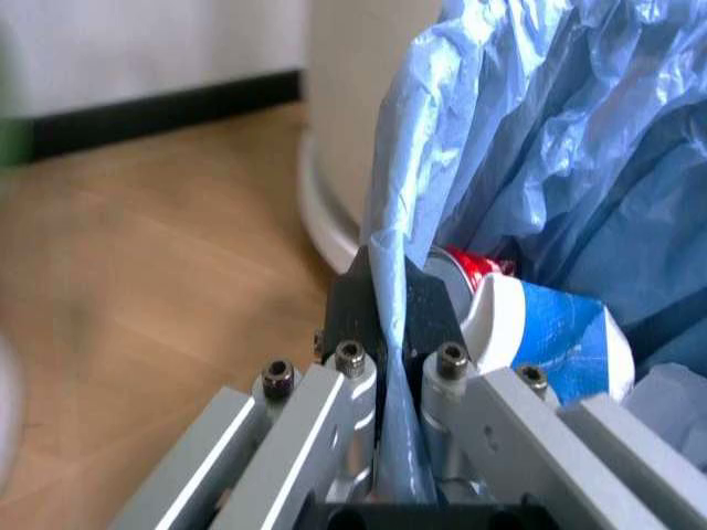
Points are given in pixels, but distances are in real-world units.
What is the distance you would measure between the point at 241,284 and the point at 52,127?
1.277 ft

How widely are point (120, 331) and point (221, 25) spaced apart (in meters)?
0.43

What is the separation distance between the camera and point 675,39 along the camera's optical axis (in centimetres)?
15.9

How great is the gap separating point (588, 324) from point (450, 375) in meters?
0.17

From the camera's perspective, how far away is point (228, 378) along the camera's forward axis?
483mm

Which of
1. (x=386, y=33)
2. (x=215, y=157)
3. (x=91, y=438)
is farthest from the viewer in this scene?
(x=215, y=157)

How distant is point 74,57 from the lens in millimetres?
574

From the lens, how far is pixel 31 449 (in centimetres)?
41.1

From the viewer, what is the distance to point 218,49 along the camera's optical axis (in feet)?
2.18

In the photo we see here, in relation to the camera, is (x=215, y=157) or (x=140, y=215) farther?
(x=215, y=157)

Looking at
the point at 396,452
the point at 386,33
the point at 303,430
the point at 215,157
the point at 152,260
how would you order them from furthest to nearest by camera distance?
the point at 215,157 → the point at 152,260 → the point at 386,33 → the point at 396,452 → the point at 303,430

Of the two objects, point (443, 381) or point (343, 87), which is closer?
point (443, 381)

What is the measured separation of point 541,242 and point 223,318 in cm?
43.5

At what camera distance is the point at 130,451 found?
425 millimetres

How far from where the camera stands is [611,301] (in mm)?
220

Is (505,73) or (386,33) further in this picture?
(386,33)

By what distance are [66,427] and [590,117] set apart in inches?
22.13

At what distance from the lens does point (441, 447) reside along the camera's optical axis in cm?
9.4

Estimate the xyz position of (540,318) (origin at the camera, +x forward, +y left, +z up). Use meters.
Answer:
(0.193, -0.102, -0.021)

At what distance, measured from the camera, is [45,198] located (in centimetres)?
58.3

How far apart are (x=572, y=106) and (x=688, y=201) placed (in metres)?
0.07

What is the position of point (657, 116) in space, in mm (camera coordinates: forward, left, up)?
(178, -153, 56)

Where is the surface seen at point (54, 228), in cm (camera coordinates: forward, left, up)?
(55.8, 46.6, 4.5)
